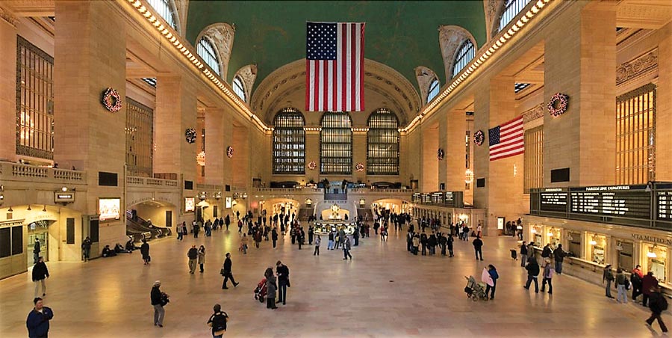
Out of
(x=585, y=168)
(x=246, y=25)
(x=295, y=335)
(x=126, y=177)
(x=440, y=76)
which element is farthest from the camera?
(x=440, y=76)

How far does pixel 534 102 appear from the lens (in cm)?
3212

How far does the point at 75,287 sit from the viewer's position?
11.2 meters

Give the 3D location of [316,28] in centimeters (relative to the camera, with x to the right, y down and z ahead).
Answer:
(-99, -698, 1914)

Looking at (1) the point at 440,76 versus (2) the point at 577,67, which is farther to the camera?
(1) the point at 440,76

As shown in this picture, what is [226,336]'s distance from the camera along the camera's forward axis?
752 cm

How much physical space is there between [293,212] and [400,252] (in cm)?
2482

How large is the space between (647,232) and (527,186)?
25.7 metres

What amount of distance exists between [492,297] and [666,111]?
14808 millimetres

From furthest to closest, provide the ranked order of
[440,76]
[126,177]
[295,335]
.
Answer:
1. [440,76]
2. [126,177]
3. [295,335]

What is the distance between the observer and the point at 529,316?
28.6 ft

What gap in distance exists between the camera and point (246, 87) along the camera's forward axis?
42406 mm

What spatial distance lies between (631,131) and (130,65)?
3045 centimetres

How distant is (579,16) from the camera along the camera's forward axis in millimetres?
15828

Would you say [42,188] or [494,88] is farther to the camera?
[494,88]

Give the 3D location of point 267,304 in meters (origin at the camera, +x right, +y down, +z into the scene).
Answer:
(-1.64, 3.26, 9.23)

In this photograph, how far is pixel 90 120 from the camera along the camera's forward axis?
630 inches

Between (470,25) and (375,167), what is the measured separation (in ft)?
102

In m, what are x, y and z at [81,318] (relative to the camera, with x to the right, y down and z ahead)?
(-5.60, 3.30, 8.46)

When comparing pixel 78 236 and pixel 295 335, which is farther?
pixel 78 236

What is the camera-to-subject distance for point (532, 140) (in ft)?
110

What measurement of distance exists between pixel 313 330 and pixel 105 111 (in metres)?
14.8

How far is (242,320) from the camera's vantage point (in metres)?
8.41
